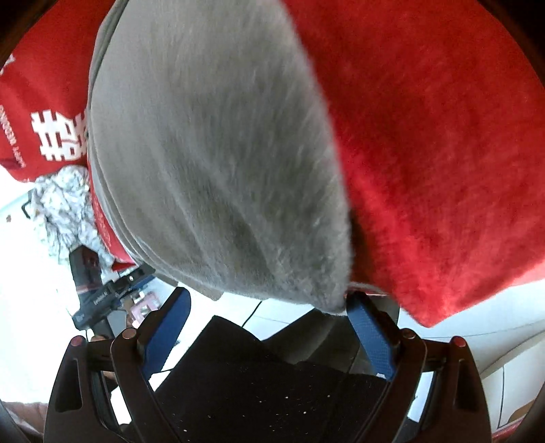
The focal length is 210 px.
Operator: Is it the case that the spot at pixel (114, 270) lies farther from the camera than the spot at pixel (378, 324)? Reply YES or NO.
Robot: YES
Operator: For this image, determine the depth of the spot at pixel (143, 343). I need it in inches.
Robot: about 2.4 inches
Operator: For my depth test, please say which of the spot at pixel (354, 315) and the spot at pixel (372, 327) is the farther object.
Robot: the spot at pixel (354, 315)
